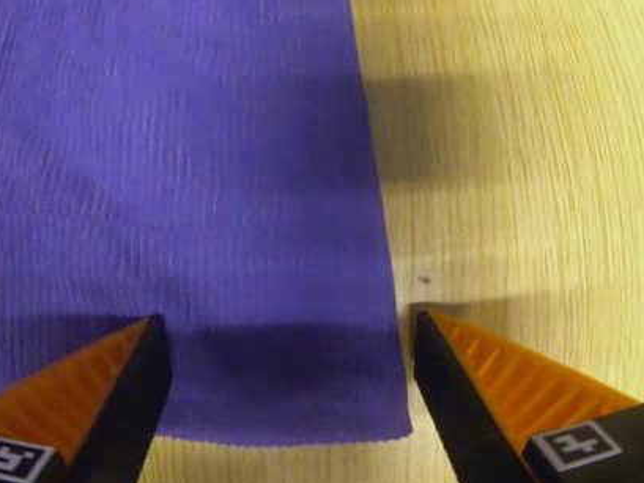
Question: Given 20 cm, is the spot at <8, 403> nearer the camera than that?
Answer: Yes.

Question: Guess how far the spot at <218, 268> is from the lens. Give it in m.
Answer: About 0.148 m.

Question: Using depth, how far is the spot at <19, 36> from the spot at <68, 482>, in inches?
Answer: About 6.3 in.

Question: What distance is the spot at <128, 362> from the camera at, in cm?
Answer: About 12.6 cm.

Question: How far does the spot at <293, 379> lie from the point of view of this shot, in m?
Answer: About 0.153 m.

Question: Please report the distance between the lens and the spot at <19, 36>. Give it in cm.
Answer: About 14.2 cm.

